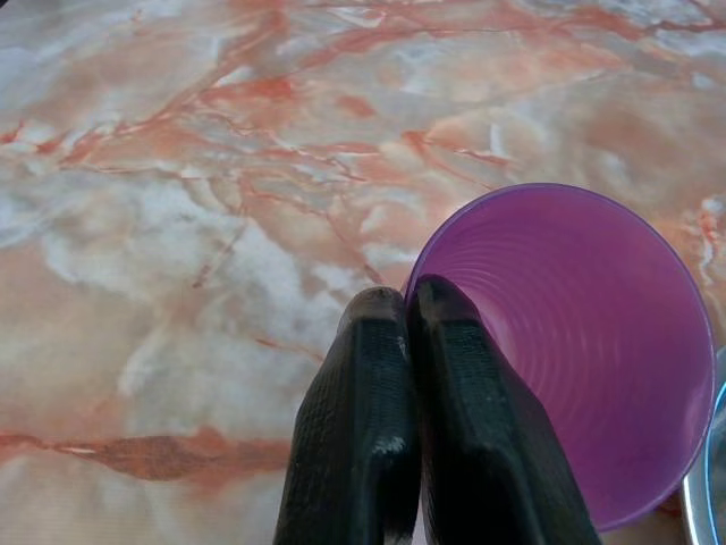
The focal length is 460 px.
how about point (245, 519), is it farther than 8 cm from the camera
Yes
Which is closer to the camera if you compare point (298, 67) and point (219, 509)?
Point (219, 509)
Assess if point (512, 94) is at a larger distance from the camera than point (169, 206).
Yes
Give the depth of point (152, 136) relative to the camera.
27.2 cm
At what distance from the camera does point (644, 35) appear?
40.1 cm
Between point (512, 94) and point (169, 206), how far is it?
24.3 cm
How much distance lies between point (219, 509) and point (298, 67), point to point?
28.0 cm
